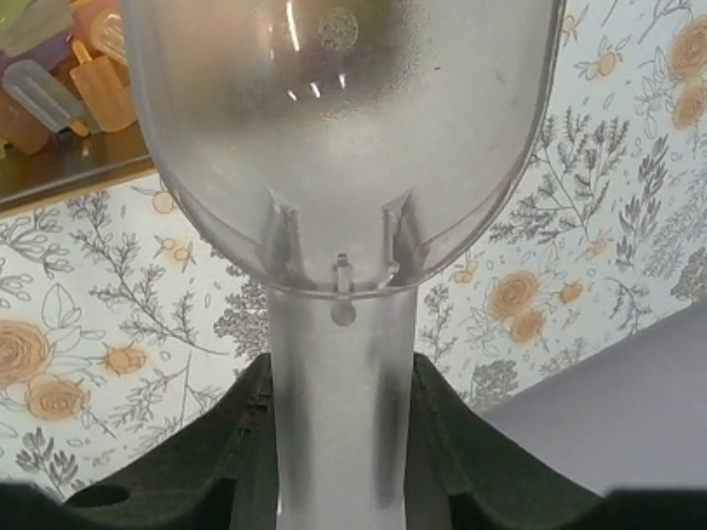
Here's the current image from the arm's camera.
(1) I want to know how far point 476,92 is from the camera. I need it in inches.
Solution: Around 3.6 inches.
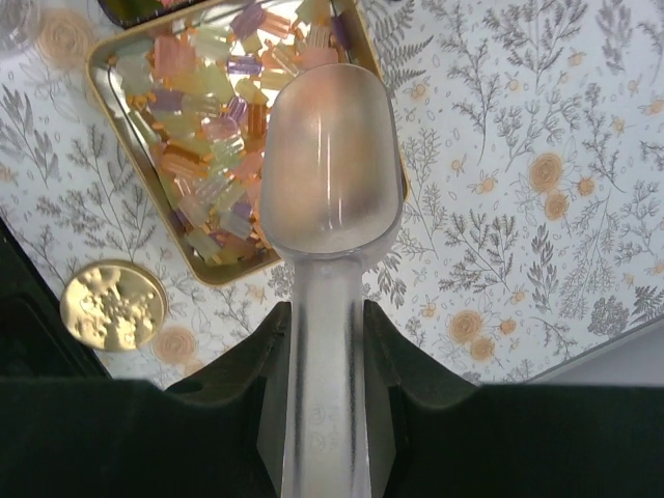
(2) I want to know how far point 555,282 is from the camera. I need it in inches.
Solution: Around 18.2 inches.
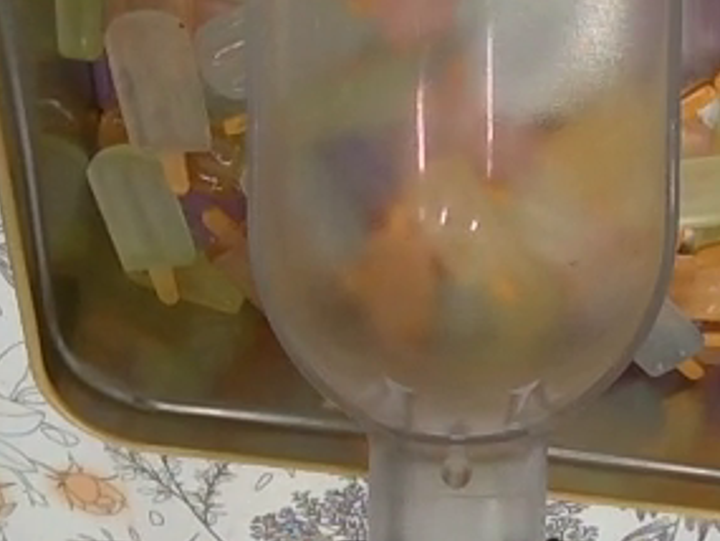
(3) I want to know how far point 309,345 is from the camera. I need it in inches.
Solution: Around 5.0 inches.
